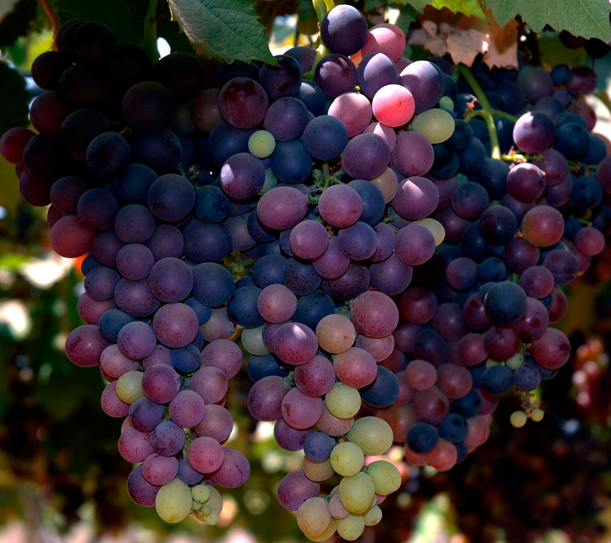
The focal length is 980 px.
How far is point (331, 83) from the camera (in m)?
0.413
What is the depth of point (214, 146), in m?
0.413
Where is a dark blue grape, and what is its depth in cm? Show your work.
Location: (245, 307)
Edges: (242, 288), (248, 327)
Size in pixels = sqrt((248 - 242)^2 + (327 - 288)^2) = 39 px
Real size ≈ 1.7 cm
Depth = focal length * real size / size in pixels = 980 * 1.7 / 39 = 42.7 cm
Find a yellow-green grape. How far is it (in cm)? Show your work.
Location: (371, 435)
Edges: (350, 428), (391, 442)
Size in pixels = sqrt((391 - 350)^2 + (442 - 428)^2) = 43 px
Real size ≈ 1.8 cm
Depth = focal length * real size / size in pixels = 980 * 1.8 / 43 = 41.0 cm
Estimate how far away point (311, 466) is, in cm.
40.3
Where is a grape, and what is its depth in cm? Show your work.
Location: (242, 102)
Edges: (228, 81), (257, 124)
Size in pixels = sqrt((257 - 228)^2 + (124 - 81)^2) = 52 px
Real size ≈ 2.1 cm
Depth = focal length * real size / size in pixels = 980 * 2.1 / 52 = 39.6 cm
